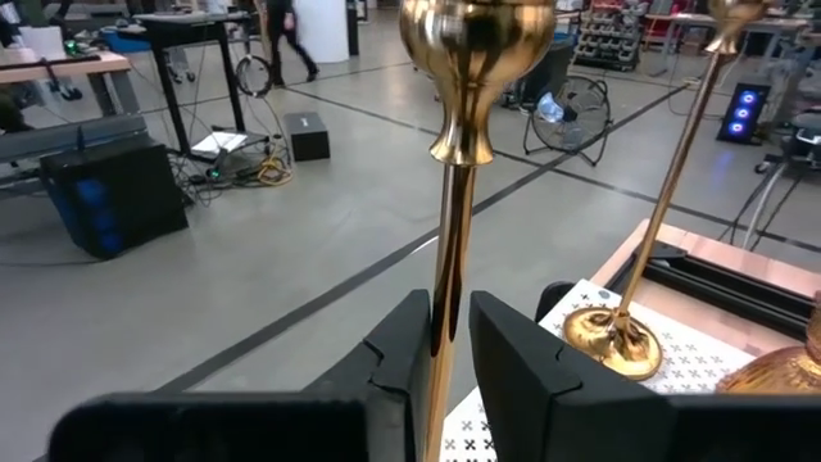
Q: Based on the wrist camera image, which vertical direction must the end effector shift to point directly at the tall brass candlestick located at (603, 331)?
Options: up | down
down
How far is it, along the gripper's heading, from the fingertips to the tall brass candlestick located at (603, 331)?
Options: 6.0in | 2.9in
6.0in
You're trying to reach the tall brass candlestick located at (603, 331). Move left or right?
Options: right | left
right
